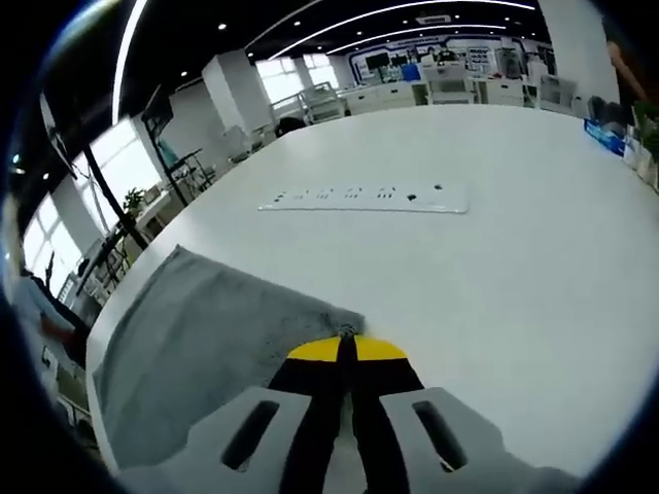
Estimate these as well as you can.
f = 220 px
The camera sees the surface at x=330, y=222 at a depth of 22.8cm.
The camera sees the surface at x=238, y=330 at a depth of 14.4cm.
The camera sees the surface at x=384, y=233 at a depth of 19.0cm.
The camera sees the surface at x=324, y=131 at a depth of 63.0cm.
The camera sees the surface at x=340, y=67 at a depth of 553.9cm.
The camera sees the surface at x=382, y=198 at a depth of 23.3cm.
